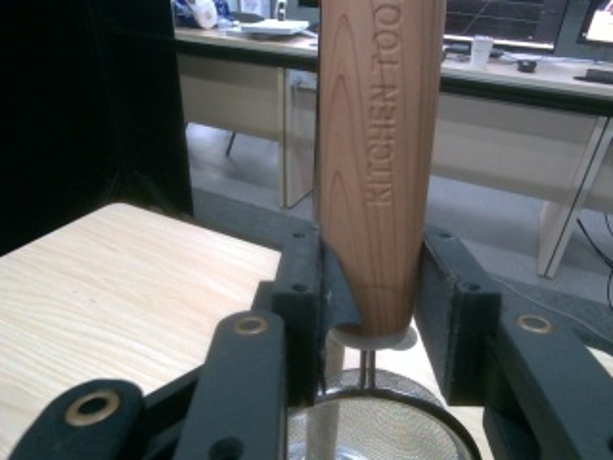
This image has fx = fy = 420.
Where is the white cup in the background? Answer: The white cup is on the desk at the back, in front of a screen.
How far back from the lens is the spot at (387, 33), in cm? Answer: 7.9 centimeters
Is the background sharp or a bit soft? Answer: A bit soft
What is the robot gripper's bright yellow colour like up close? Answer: It isn't yellow; it's dark grey or black.
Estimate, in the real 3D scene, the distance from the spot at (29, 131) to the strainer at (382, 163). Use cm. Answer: 137.7 centimeters
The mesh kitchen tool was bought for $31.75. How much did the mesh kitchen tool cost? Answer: $31.75
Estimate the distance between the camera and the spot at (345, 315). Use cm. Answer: 8.3 centimeters
